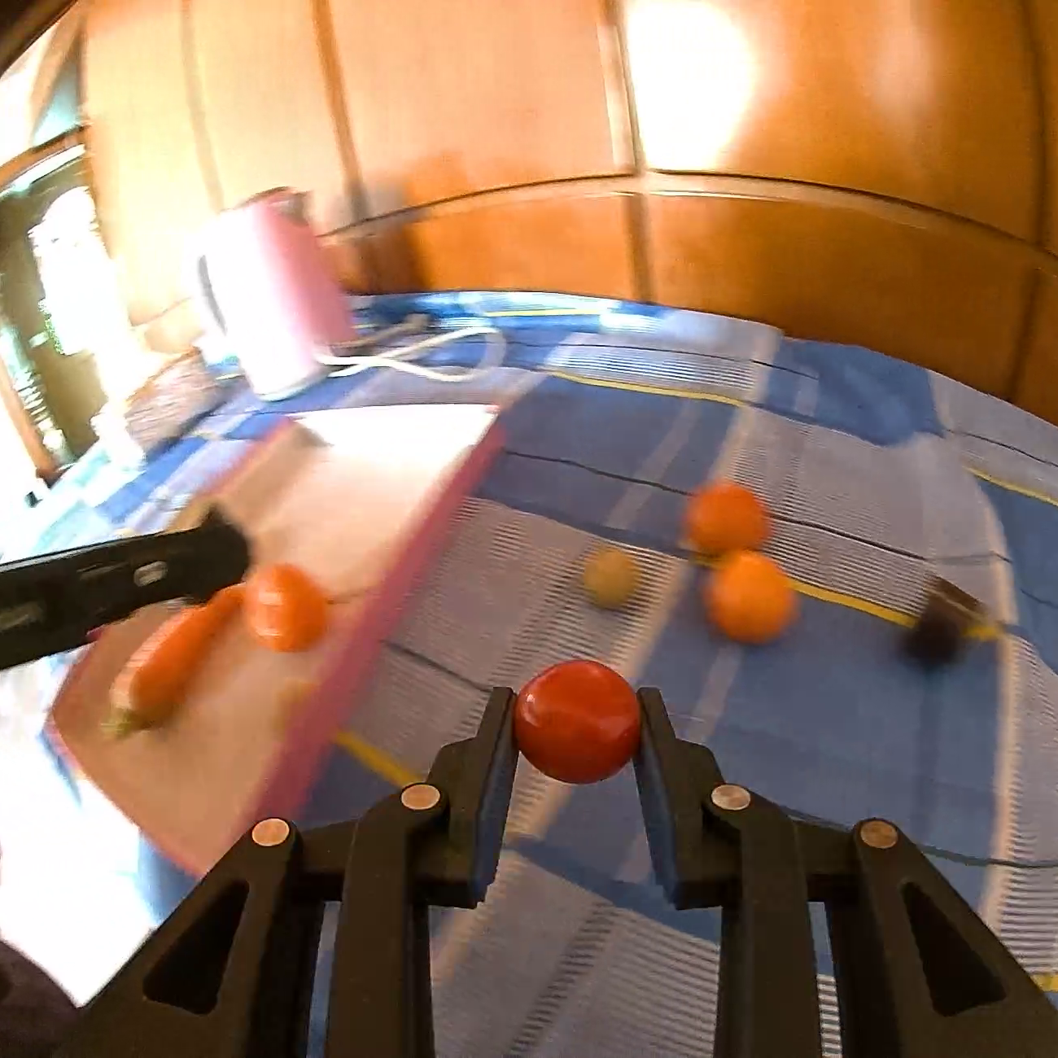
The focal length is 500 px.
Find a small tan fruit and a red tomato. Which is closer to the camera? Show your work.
Small tan fruit: pixel (611, 576), depth ~ 21.4 cm
Red tomato: pixel (579, 721), depth ~ 10.2 cm
Compare the depths: 10.2 < 21.4
Closer: red tomato
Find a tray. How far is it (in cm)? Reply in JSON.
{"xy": [414, 562], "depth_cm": 23.3}
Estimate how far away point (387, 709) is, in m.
0.192
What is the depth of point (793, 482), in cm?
27.3
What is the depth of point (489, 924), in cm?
12.9
